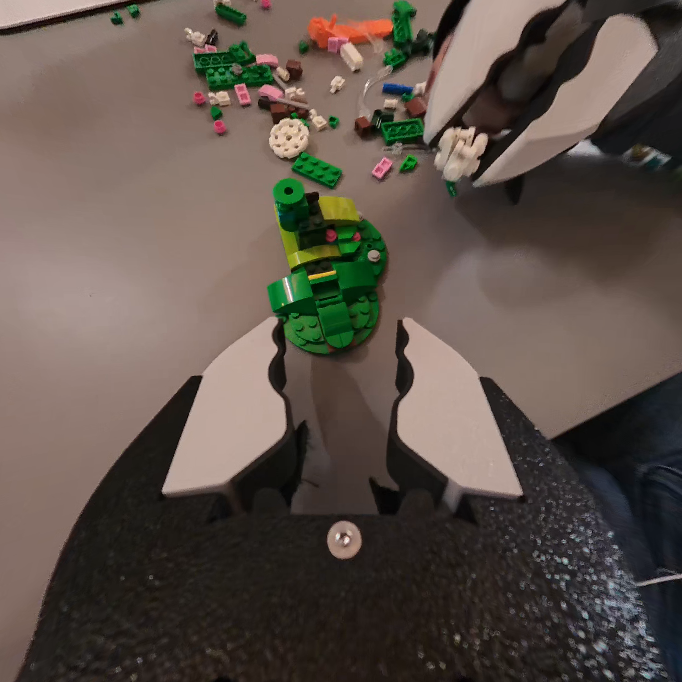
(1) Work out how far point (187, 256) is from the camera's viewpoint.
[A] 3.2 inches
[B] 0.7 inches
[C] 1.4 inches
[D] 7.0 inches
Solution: [D] 7.0 inches
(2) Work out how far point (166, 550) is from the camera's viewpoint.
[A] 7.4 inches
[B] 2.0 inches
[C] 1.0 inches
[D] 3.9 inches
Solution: [B] 2.0 inches
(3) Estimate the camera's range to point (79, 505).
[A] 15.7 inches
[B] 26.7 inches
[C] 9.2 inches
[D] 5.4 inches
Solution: [D] 5.4 inches
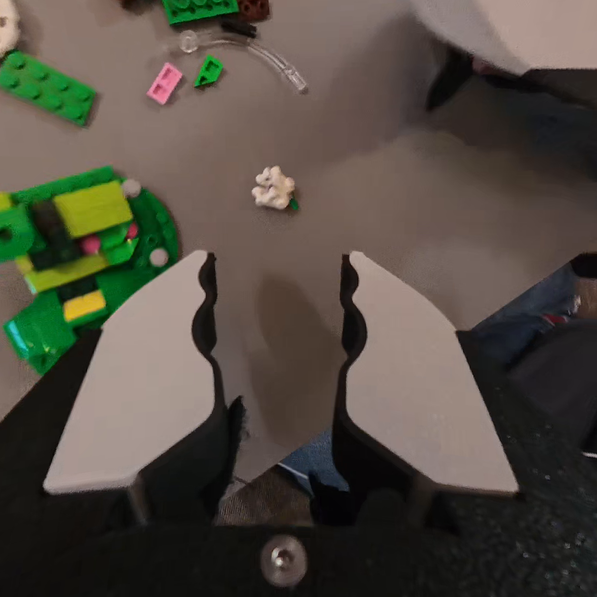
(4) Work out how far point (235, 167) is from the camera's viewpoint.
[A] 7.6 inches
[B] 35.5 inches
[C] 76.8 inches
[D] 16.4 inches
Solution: [A] 7.6 inches
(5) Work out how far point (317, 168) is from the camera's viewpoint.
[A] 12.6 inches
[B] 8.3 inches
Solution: [B] 8.3 inches
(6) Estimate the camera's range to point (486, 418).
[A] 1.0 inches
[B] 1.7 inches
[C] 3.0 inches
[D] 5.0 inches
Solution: [C] 3.0 inches
